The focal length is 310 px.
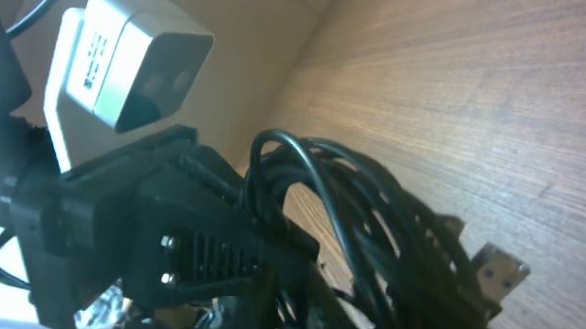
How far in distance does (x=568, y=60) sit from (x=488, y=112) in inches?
2.48

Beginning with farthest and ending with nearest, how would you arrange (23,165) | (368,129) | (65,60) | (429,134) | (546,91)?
1. (368,129)
2. (429,134)
3. (546,91)
4. (23,165)
5. (65,60)

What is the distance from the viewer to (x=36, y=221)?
99mm

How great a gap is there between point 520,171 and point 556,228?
0.049 meters

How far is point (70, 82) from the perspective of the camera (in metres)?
0.102

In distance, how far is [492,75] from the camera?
290 mm

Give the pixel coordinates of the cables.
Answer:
(378, 220)

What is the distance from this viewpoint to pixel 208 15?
2.445 feet

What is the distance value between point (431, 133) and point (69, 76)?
1.018ft

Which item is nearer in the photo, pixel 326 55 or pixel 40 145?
pixel 40 145

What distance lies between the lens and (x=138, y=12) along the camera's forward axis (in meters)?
0.093

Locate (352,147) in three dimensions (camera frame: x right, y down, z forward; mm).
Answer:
(83, -24, 431)

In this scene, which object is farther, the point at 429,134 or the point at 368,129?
the point at 368,129

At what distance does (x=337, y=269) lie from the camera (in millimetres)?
349

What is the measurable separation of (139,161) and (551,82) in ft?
0.973

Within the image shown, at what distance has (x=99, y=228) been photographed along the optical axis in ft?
0.350

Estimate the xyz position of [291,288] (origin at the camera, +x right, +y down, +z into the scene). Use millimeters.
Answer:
(-1, 53, 131)

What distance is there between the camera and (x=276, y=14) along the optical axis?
2.605 ft
